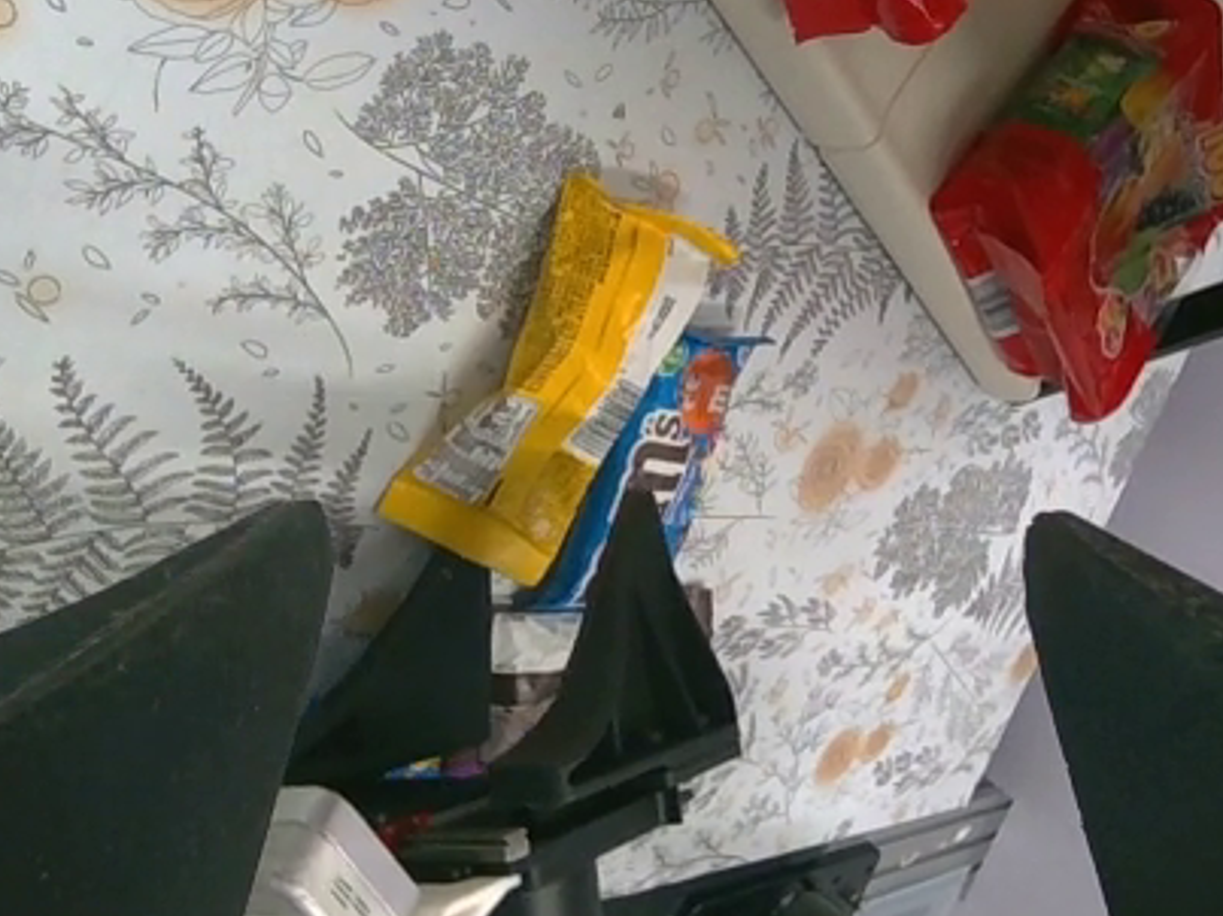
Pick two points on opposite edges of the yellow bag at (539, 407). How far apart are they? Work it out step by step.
Actual size ~ 12.9 cm
Edges: (456, 550), (654, 213)
Size in the image = sqrt((654 - 456)**2 + (550 - 213)**2) = 391 px
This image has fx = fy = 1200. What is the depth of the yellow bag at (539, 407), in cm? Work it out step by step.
Distance = focal length * actual size / size in the image = 1200 * 12.9 / 391 = 39.6 cm
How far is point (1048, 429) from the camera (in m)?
0.71
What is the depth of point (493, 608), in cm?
43.2
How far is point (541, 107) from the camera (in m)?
0.36
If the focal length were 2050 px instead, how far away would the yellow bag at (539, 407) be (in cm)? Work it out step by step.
Distance = focal length * actual size / size in the image = 2050 * 12.9 / 391 = 67.6 cm
